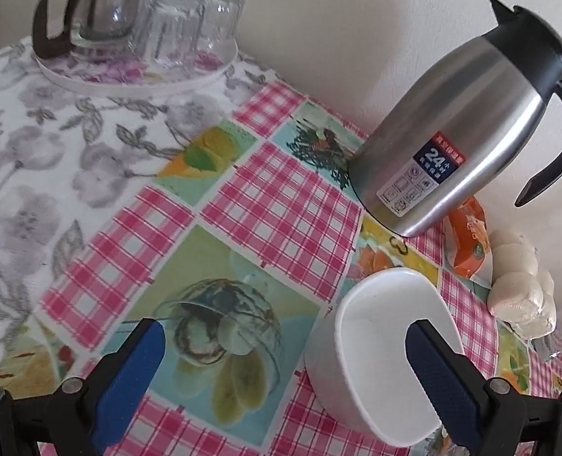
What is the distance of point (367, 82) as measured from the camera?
0.38 m

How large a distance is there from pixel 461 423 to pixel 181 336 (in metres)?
0.16

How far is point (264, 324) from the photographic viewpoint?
0.20m

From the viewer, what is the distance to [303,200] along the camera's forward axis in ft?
0.92

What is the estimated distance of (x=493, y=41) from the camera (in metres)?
0.18

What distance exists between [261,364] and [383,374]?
10.4cm

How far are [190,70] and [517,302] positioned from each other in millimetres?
479

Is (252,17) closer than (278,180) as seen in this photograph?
No

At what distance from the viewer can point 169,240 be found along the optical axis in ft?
0.68

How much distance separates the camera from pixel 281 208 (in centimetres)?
26.2

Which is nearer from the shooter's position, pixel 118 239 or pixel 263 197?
pixel 118 239

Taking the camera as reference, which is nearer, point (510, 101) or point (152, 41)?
point (510, 101)

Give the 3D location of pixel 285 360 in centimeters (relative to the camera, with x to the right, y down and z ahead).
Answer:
(0.3, 9.1, 19.6)

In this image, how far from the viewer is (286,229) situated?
25.4 centimetres

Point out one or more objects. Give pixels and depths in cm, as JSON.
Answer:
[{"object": "square bowl", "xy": [383, 352], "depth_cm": 22.6}]

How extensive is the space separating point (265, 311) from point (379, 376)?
0.356ft

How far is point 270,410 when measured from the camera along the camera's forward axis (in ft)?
0.57

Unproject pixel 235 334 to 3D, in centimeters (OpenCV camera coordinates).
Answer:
(-3.0, 7.0, 19.1)
